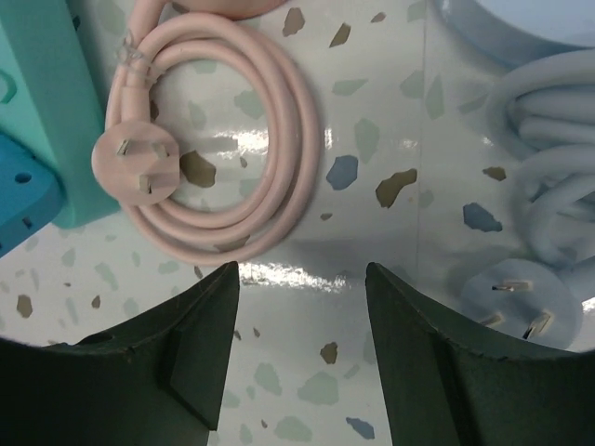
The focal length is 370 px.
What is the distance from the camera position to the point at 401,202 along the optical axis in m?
0.15

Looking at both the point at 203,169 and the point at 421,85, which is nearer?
the point at 421,85

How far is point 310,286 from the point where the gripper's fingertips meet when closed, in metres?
0.02

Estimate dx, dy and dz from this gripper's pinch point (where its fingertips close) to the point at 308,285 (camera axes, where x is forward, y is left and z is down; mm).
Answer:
(22, -3, 9)

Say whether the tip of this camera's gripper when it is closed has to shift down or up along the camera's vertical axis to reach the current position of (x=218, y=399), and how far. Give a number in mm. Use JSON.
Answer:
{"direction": "down", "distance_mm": 37}

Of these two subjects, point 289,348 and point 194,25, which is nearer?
point 194,25

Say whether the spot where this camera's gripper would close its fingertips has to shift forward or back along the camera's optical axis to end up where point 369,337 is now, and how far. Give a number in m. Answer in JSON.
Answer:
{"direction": "forward", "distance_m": 0.019}

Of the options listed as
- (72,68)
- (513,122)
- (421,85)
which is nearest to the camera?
(513,122)

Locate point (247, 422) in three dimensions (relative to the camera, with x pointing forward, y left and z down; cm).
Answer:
(20.5, 3.2, 10.9)

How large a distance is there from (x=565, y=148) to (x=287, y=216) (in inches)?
3.98

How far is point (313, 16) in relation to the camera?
141 mm

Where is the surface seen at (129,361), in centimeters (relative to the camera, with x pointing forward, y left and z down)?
(5.8, 2.8, 2.1)

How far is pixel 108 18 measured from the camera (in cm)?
16.9

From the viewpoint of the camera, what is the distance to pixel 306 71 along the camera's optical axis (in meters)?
0.15

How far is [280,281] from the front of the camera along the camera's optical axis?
6.91 inches

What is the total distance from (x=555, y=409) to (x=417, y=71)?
12.3 centimetres

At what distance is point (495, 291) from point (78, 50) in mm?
199

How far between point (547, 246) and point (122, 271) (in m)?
0.21

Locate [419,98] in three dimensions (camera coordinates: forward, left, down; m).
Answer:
(0.137, -0.043, -0.049)

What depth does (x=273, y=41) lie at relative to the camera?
14.8 centimetres

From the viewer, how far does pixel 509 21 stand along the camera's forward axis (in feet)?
0.30

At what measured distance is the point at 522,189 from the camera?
0.13 meters

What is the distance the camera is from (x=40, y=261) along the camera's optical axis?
22.7 cm

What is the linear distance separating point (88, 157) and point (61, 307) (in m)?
0.12

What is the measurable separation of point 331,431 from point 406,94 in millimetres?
166

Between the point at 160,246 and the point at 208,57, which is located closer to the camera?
the point at 208,57

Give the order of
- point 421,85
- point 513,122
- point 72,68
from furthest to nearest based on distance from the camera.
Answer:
1. point 72,68
2. point 421,85
3. point 513,122
